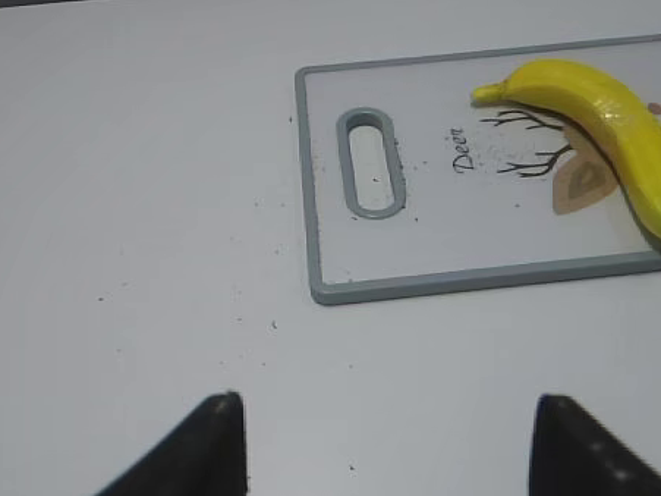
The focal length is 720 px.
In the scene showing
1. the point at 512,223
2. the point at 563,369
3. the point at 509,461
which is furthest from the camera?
the point at 512,223

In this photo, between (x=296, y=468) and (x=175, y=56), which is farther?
(x=175, y=56)

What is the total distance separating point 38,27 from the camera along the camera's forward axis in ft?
2.10

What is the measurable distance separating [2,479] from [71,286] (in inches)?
4.73

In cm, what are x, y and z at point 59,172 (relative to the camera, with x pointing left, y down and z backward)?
(18.8, -5.2, -51.7)

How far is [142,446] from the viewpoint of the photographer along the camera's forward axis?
37.7 centimetres

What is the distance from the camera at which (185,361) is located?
40.8 centimetres

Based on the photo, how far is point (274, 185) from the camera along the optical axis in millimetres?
494

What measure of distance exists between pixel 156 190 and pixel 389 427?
23.7cm

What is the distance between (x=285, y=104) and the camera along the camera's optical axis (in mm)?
550

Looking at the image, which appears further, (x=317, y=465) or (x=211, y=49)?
(x=211, y=49)

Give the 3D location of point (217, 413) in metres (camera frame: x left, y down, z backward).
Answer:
(0.017, 0.024, -0.108)

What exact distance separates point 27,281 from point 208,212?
0.383 ft

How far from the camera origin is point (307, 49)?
595 mm

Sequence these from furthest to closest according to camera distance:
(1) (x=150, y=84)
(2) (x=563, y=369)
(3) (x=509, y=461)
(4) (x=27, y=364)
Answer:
(1) (x=150, y=84) > (4) (x=27, y=364) > (2) (x=563, y=369) > (3) (x=509, y=461)

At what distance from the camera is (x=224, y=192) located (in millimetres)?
494

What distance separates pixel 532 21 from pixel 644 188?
233mm

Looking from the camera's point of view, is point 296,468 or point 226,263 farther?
point 226,263

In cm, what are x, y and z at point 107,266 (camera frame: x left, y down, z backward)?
(13.8, 1.1, -45.8)

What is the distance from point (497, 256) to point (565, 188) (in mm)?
75

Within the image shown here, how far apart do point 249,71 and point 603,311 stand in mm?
332

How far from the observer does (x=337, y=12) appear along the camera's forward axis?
627 millimetres

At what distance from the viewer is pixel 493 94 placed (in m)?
0.52
